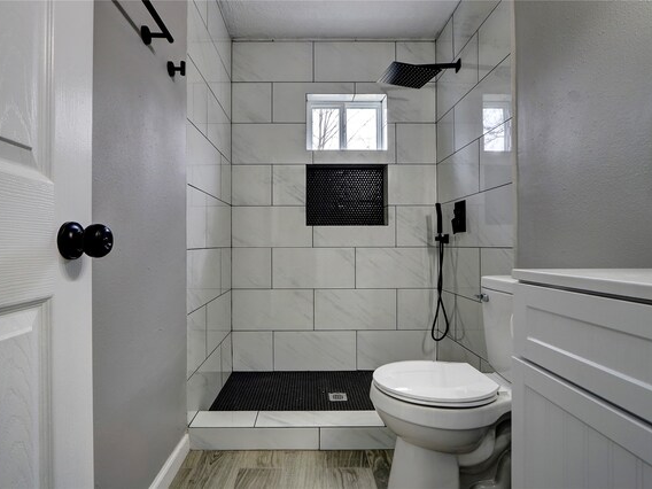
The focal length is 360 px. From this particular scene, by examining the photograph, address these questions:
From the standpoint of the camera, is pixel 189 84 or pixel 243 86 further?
pixel 243 86

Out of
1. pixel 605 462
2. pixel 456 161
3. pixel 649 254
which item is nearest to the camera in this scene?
pixel 605 462

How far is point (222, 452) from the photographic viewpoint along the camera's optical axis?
1.71 meters

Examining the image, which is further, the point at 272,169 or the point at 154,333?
the point at 272,169

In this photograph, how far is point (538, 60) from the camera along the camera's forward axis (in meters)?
1.44

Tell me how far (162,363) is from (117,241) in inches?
21.8

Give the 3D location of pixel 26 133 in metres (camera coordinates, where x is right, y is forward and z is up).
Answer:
(-0.42, 0.49, 0.15)

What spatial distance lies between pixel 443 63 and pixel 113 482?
104 inches

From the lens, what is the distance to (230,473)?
1.57 m

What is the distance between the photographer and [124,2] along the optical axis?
1.08m

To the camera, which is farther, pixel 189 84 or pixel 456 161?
pixel 456 161

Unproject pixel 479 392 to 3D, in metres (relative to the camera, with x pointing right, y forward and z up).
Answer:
(0.53, 1.27, -0.51)

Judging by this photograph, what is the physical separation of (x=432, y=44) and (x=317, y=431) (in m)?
2.61

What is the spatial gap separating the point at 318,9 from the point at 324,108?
652mm

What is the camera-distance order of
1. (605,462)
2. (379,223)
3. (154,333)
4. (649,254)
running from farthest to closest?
(379,223)
(154,333)
(649,254)
(605,462)

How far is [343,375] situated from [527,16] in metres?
2.17

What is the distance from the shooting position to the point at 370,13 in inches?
90.8

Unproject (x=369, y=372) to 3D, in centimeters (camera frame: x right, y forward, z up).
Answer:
(30, 253, -89)

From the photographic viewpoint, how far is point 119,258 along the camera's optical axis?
1.07m

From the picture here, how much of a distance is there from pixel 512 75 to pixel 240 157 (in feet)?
5.56

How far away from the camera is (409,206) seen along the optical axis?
2.58 metres

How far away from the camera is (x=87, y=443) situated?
64 cm

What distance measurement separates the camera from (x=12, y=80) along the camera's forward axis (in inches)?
18.2
